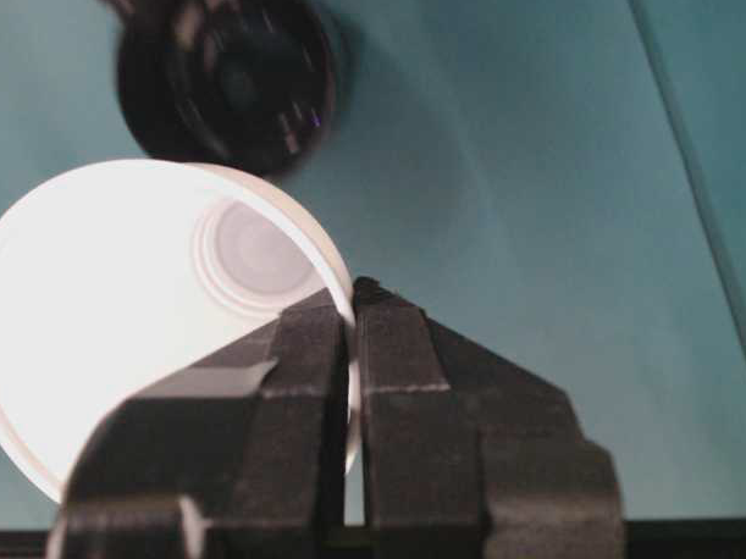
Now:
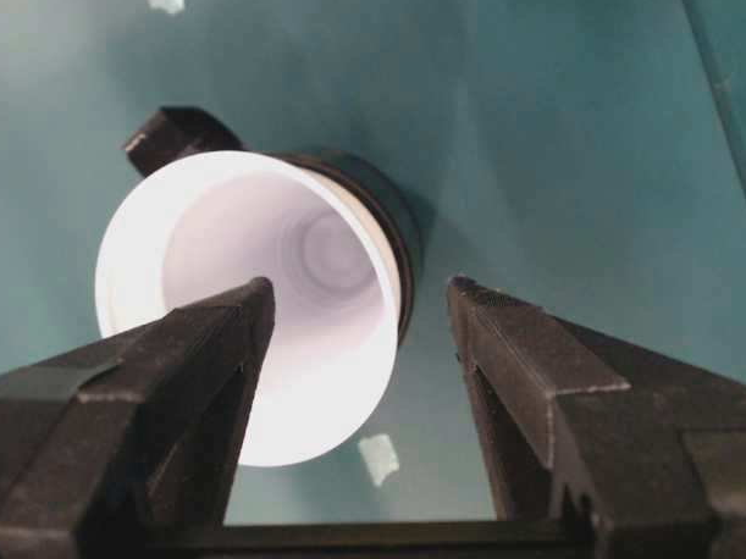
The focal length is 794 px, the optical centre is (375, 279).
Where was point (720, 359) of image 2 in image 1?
[614, 175]
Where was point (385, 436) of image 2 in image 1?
hidden
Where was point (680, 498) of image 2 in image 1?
on the gripper
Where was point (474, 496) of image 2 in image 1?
hidden
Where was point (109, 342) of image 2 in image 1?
on the gripper
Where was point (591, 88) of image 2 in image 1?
out of view
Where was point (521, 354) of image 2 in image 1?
on the gripper
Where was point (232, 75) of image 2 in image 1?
out of view
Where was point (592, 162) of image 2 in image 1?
out of view
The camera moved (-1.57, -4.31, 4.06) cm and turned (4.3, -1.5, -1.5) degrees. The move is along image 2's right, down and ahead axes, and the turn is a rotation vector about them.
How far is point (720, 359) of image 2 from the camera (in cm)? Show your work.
Same point in image 1: (614, 175)
Lens distortion: small
With the camera's turn undone = (614, 175) rotated by (-4.3, 1.5, 1.5) degrees = (637, 241)
Parallax in y = 241 - 359 = -118 px
Pixels from centre = 241 - 279 = -38 px
Depth = (focal length × move down - pixels from centre × move ahead) / parallax = (794 × (-4.31) - (-38) × 4.06) / (-118) = (-3422.14 - (-154.28)) / (-118) = -3267.86 / (-118) = 27.7 cm
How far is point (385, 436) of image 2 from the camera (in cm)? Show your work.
Same point in image 1: hidden, so can't triangulate
Depth ≈ 29.4 cm
